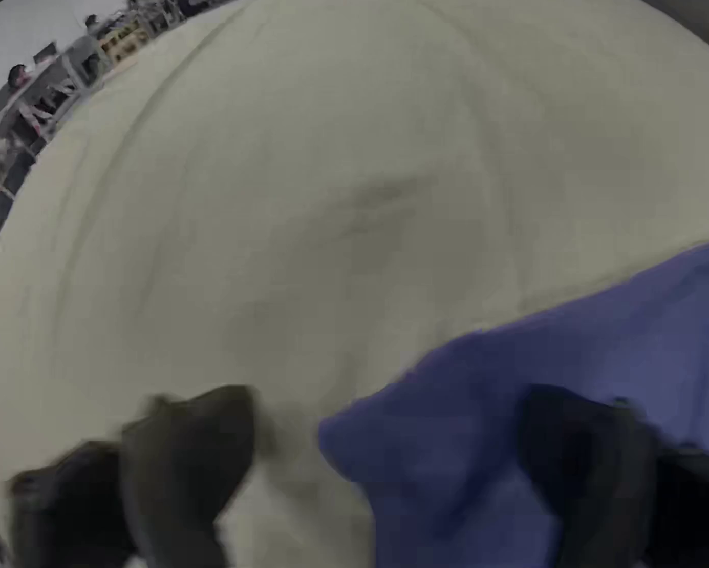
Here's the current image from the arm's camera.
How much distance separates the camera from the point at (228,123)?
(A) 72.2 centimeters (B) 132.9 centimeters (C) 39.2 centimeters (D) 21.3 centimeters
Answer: (D) 21.3 centimeters
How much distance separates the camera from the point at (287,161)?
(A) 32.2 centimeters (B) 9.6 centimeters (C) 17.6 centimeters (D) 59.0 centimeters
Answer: (C) 17.6 centimeters
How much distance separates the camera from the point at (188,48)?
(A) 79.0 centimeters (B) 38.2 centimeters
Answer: (B) 38.2 centimeters
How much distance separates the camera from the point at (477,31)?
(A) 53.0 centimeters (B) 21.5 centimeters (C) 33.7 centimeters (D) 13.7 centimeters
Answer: (B) 21.5 centimeters
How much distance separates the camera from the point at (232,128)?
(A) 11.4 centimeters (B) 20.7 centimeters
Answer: (B) 20.7 centimeters
